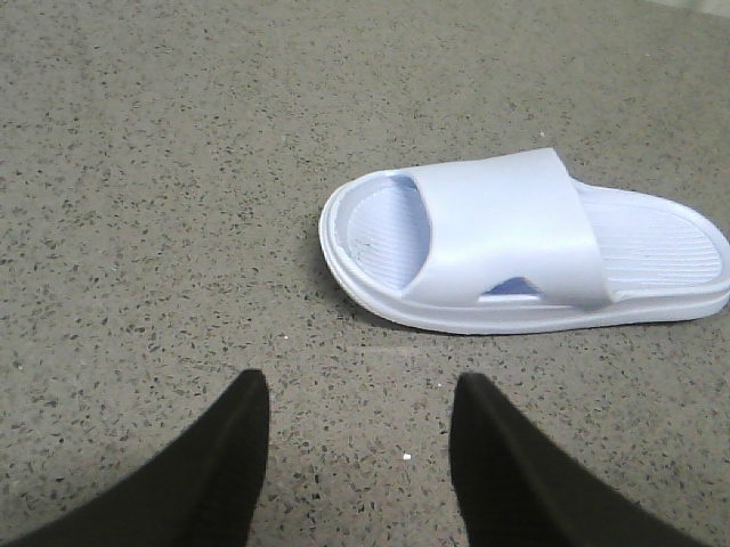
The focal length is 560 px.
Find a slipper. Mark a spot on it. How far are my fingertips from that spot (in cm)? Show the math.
Where the fingertips would meet: at (363, 410), depth ~ 11.6 cm
Slipper: at (495, 245), depth ~ 25.7 cm
Forward = object depth - fingertip depth = 25.7 - 11.6 = 14.1 cm
Right of the fingertips ~ 6.0 cm
Down from the fingertips ~ -3.5 cm
Total distance = sqrt(forward**2 + right**2 + down**2) = sqrt(14.1**2 + 6.0**2 + (-3.5)**2) = 15.7 cm
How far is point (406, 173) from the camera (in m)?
0.295
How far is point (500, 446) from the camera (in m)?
0.087
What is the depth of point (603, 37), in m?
0.509
